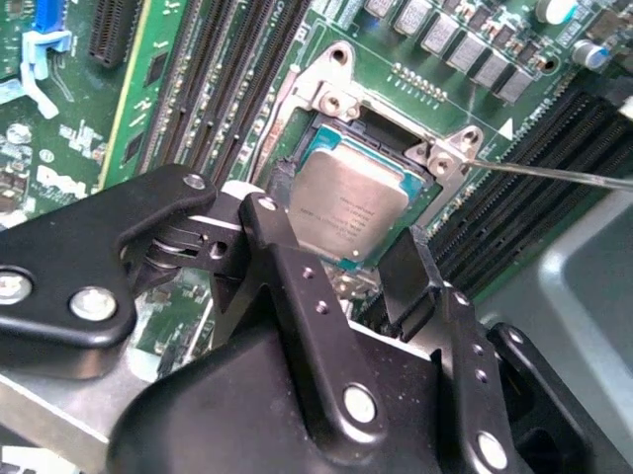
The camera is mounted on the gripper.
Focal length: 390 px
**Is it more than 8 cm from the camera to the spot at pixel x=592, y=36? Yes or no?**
Yes.

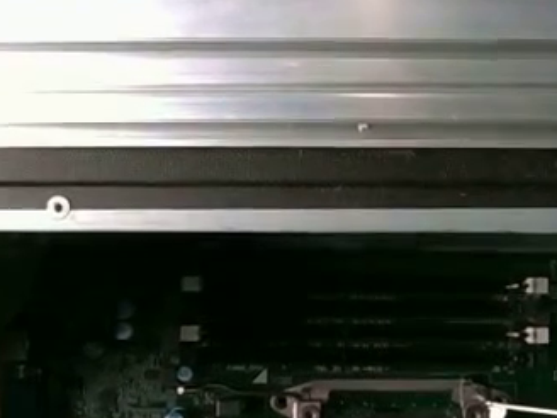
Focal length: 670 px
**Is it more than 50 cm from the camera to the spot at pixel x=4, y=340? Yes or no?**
No.

